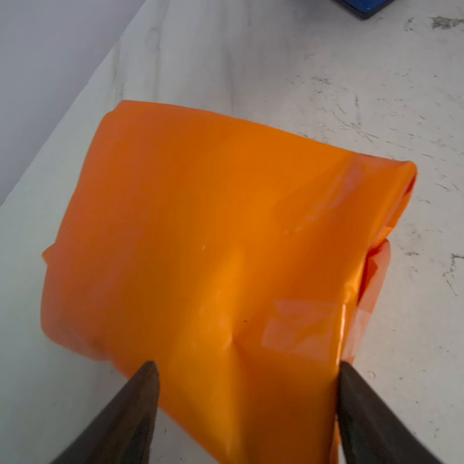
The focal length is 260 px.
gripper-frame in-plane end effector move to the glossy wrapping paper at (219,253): Left 1.3 cm; up 2.3 cm.
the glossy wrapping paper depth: 12.3 cm.
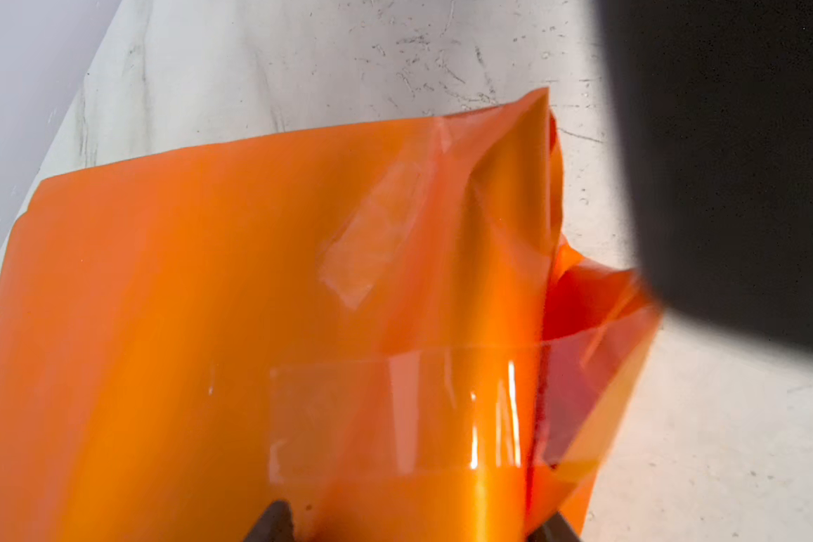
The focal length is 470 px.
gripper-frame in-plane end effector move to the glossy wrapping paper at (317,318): Left 2.3 cm; up 2.7 cm.
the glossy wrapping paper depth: 11.2 cm.
